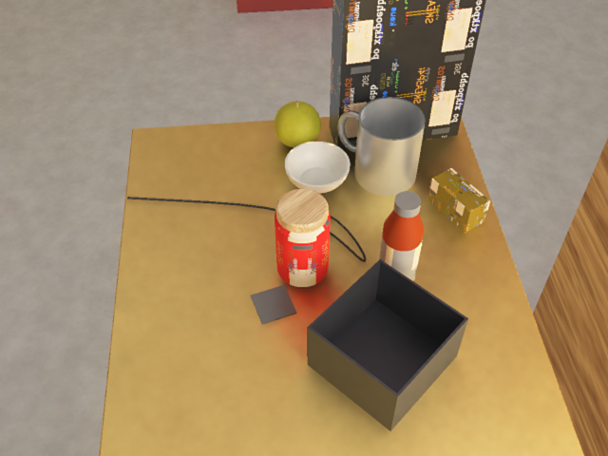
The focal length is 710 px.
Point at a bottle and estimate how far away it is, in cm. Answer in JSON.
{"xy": [403, 235], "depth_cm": 82.4}
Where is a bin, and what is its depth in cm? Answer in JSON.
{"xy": [385, 342], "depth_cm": 86.2}
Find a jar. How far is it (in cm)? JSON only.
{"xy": [302, 237], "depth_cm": 84.0}
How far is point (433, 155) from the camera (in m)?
1.082
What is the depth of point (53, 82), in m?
2.691
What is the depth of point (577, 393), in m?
1.457
